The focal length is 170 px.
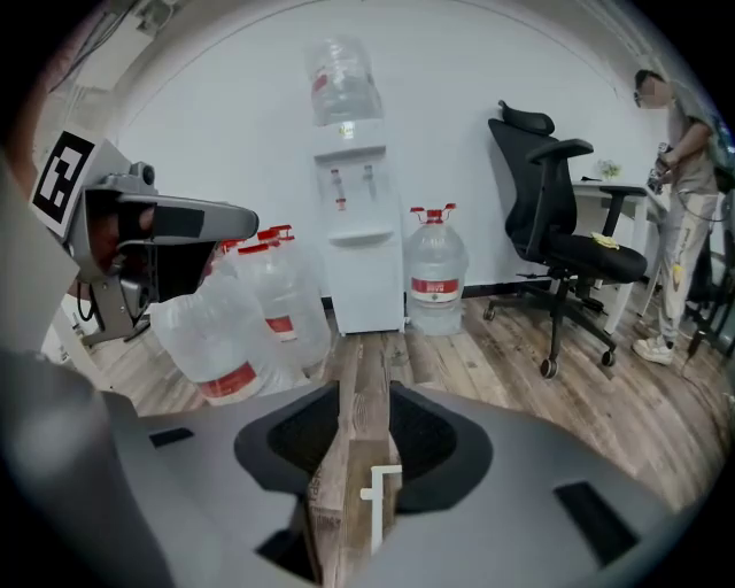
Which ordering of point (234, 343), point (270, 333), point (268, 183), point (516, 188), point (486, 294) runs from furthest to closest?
point (486, 294)
point (268, 183)
point (516, 188)
point (270, 333)
point (234, 343)

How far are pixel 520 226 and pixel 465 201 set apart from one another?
294 mm

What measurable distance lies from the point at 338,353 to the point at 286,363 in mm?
232

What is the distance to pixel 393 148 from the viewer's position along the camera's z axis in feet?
1.50

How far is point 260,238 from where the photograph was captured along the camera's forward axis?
1.564 ft

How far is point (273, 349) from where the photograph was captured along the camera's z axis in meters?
0.43

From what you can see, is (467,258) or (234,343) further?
(467,258)

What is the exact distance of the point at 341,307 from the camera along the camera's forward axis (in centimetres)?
70.3

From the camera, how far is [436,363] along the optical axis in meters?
0.57

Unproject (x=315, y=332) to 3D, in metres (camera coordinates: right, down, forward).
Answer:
(-0.190, 0.125, 0.601)

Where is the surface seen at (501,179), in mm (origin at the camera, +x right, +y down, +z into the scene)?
(690, -613, 665)

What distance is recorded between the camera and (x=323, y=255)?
60.7 cm

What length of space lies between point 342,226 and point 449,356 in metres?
0.61

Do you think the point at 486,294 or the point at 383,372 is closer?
the point at 383,372

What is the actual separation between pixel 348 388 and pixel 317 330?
232 millimetres

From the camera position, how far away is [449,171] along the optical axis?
2.227 ft

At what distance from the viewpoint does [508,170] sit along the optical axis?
2.090 ft

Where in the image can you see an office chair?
(564, 236)

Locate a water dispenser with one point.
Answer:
(358, 260)
